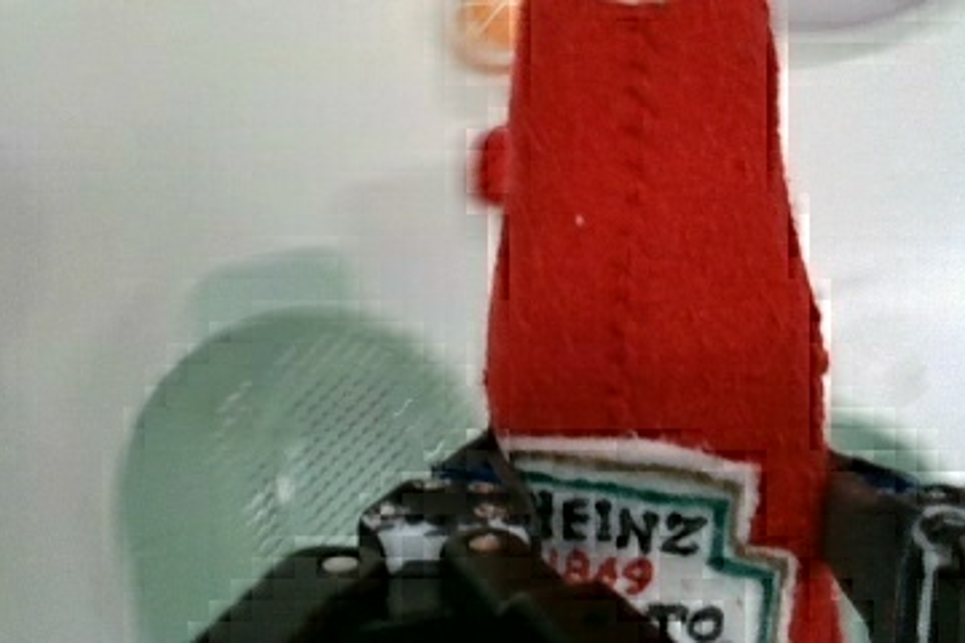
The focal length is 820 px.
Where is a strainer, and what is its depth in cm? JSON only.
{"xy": [282, 454], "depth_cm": 41.7}
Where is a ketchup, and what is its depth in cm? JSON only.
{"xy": [652, 242], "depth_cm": 14.1}
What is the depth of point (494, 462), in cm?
14.1
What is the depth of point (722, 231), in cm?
14.2
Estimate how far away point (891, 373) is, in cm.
43.0
